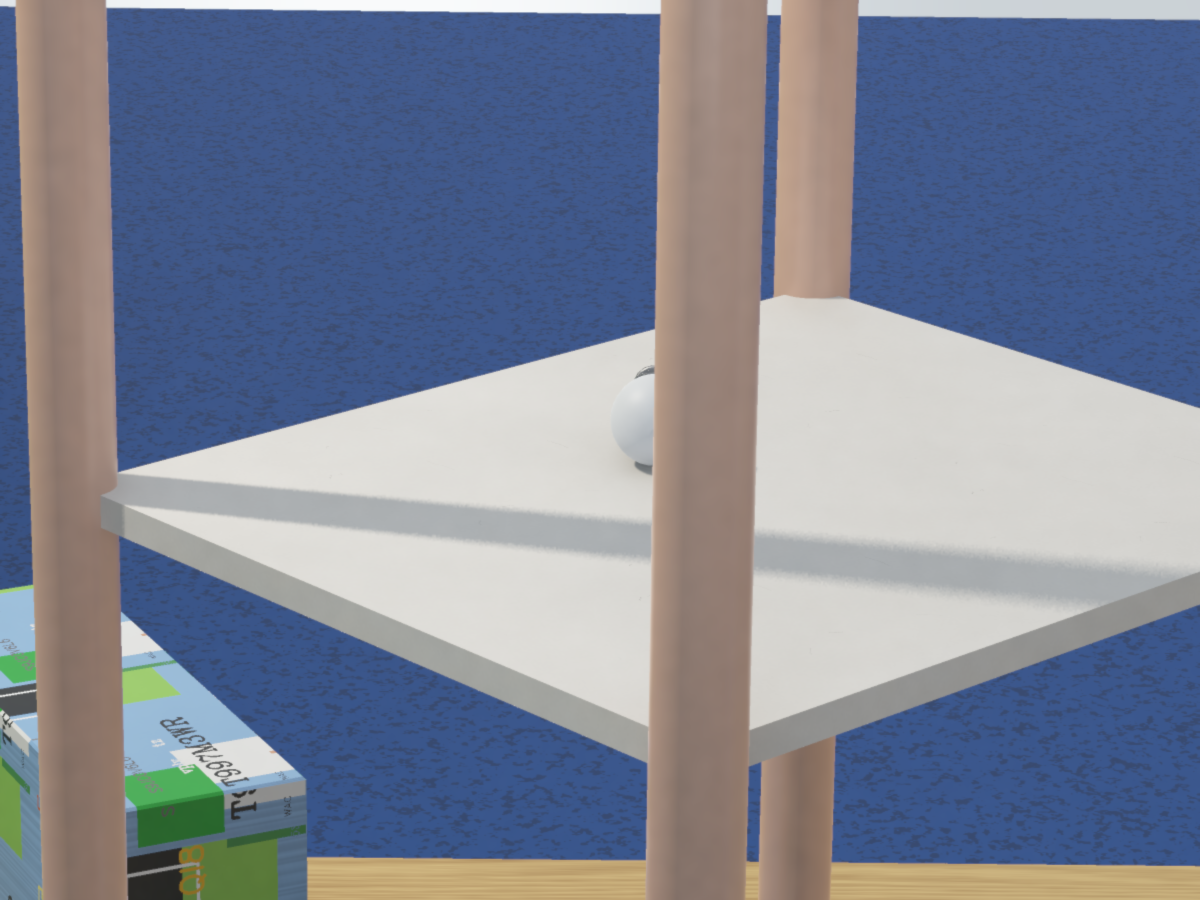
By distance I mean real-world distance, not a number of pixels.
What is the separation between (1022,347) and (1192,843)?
1173 millimetres

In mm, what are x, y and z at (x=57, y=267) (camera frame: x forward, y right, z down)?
(1038, -126, -42)

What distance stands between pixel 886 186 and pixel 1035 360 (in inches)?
146.04

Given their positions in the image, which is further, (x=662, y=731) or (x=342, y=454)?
(x=342, y=454)

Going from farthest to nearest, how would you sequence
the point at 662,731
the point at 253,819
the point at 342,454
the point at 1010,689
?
the point at 1010,689 → the point at 253,819 → the point at 342,454 → the point at 662,731

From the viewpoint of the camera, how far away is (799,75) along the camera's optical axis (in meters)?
1.20

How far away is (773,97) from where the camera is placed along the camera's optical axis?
522.2 cm

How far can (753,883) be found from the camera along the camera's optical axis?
164.4cm

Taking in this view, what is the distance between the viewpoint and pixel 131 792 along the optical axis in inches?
46.37

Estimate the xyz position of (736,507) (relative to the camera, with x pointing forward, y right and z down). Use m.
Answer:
(0.892, 0.027, 0.011)

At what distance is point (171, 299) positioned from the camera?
443.5 centimetres

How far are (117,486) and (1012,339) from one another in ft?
10.90

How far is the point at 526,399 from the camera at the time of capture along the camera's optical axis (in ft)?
3.71

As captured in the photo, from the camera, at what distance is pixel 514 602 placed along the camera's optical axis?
0.99m

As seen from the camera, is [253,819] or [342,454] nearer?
[342,454]

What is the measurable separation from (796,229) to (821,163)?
0.065 ft

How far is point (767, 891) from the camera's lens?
4.193 feet

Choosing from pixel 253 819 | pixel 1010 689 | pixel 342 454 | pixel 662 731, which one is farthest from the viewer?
pixel 1010 689

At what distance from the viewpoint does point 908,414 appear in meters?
1.12

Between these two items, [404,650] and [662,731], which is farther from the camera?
[404,650]

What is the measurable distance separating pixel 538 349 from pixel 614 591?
3.30m

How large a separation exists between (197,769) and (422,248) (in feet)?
11.27

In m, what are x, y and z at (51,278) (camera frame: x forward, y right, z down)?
(1.039, -0.127, -0.040)
